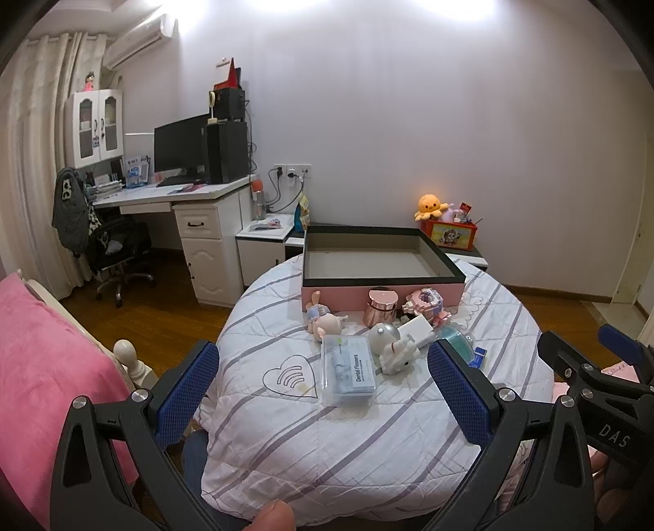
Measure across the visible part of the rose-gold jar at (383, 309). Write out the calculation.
Real span ≈ 4.2 cm
Opposite edges: (366, 306), (394, 312)
Span in pixels = √((394 - 366)² + (312 - 306)²) = 29 px
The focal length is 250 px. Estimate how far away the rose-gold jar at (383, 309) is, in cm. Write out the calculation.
Distance from the camera = focal length × real span / span in pixels = 250 × 4.2 / 29 = 36.2 cm
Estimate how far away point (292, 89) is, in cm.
128.5
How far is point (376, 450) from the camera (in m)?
0.200
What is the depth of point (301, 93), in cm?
129.3
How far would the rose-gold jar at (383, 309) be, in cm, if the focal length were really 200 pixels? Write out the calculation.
Distance from the camera = focal length × real span / span in pixels = 200 × 4.2 / 29 = 29.0 cm
